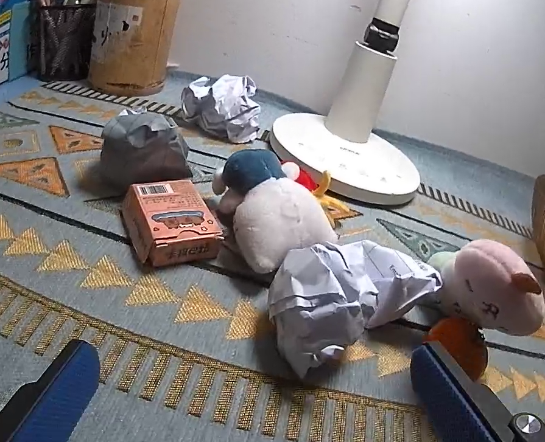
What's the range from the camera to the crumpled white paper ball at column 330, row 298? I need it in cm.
It's 14.8 centimetres away.
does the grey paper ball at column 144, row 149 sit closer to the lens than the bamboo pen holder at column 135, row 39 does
yes
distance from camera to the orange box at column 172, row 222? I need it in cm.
About 19.9 centimetres from the camera.
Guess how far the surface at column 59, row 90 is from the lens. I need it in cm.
Its depth is about 35.6 centimetres.
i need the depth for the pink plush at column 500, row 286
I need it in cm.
Close to 13.7 centimetres.
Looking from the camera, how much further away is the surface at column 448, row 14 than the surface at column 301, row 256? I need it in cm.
The surface at column 448, row 14 is 18.7 centimetres farther back.
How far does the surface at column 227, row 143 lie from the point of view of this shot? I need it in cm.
Roughly 33.9 centimetres.
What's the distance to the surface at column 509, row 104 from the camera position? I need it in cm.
It's 39.7 centimetres away.
